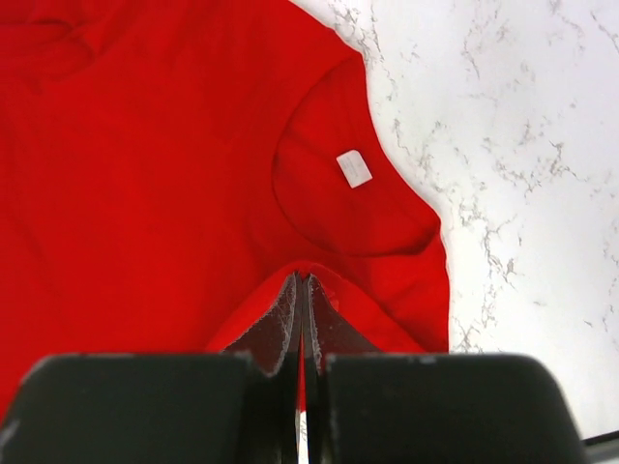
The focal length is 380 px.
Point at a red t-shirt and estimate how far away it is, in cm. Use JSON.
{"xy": [175, 132], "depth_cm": 28.7}
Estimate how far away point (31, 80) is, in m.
0.283
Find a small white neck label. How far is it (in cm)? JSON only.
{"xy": [351, 161], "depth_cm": 28.4}
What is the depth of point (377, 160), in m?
0.288
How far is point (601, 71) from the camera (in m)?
0.276
